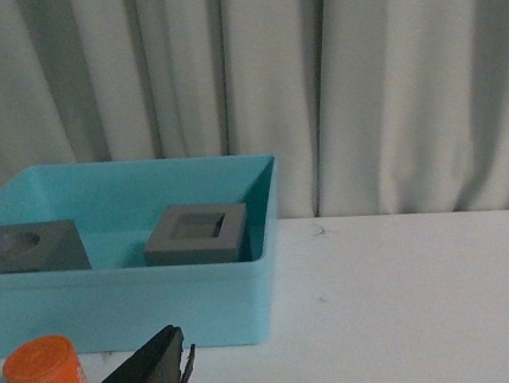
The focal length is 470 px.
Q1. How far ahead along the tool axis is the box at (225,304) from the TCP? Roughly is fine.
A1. 25 centimetres from the fingertips.

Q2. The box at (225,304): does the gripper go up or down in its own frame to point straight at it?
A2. Shift down.

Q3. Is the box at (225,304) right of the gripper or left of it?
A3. I'm going with left.

